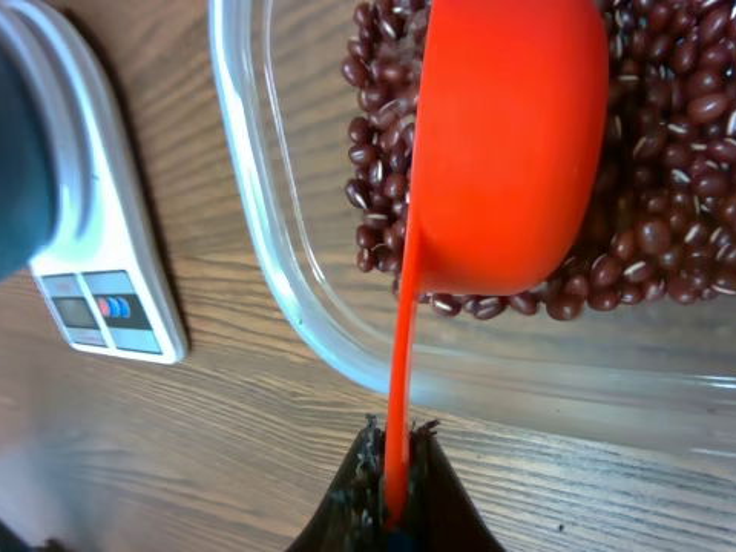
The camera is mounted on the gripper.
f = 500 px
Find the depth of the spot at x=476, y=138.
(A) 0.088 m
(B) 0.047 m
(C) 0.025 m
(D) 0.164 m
A
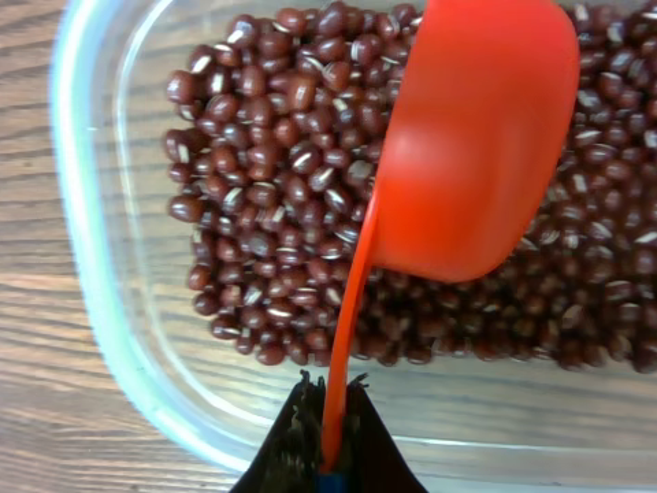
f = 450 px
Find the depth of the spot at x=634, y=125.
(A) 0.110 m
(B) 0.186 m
A
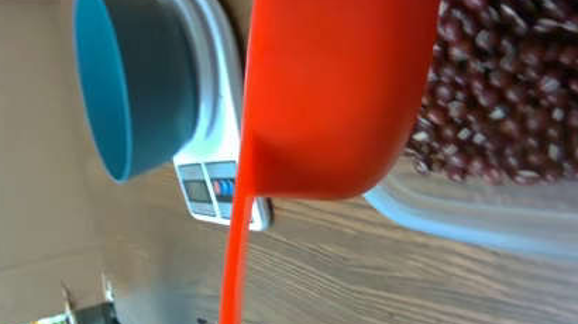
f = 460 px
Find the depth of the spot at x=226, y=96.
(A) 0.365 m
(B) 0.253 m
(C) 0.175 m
A
